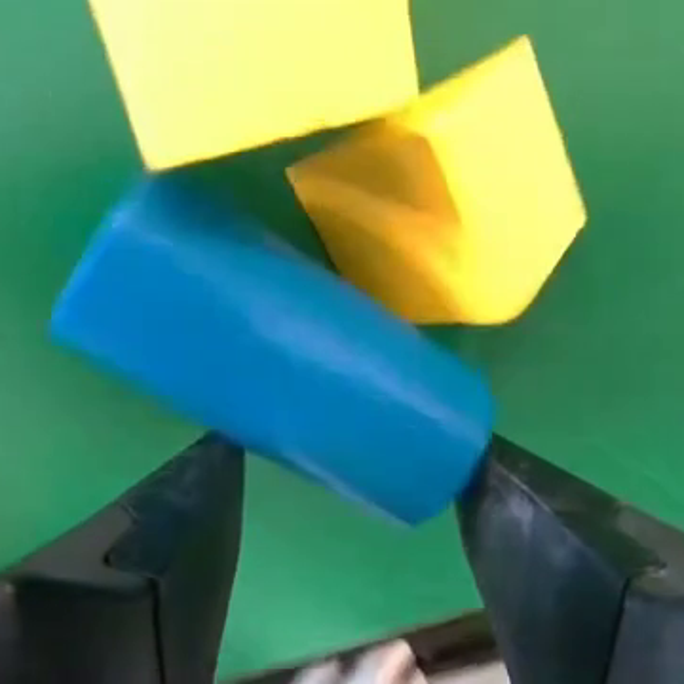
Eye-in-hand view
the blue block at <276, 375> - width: 3 cm
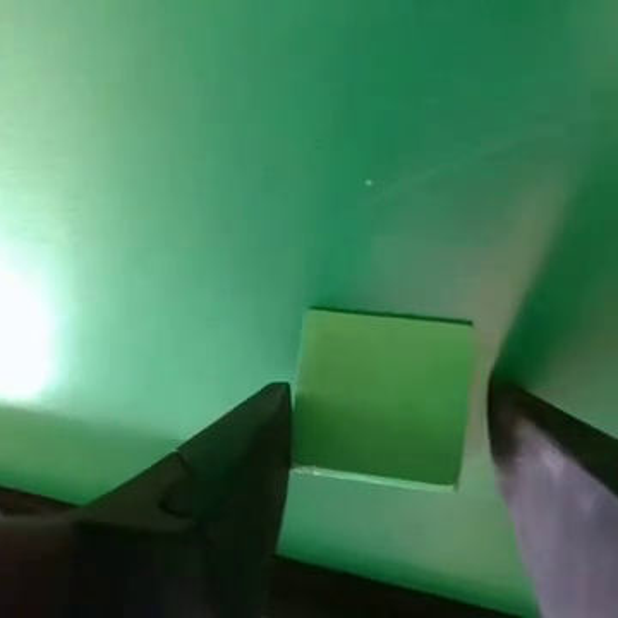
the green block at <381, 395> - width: 3 cm
